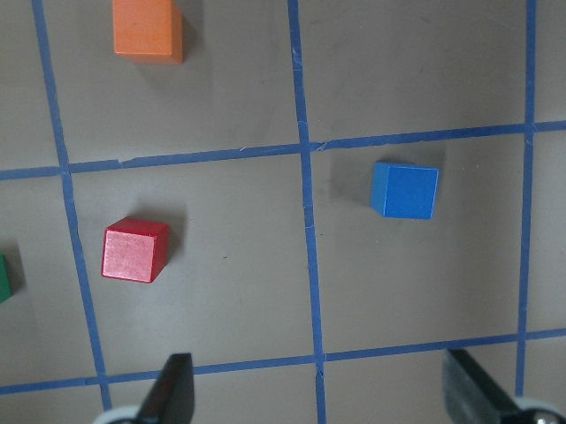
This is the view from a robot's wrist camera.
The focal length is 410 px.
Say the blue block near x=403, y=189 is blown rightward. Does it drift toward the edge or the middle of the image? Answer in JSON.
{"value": "the edge"}
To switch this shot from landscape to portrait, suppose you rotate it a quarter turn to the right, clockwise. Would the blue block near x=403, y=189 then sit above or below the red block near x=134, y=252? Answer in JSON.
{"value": "below"}
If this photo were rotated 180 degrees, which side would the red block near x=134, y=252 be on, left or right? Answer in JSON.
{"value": "right"}
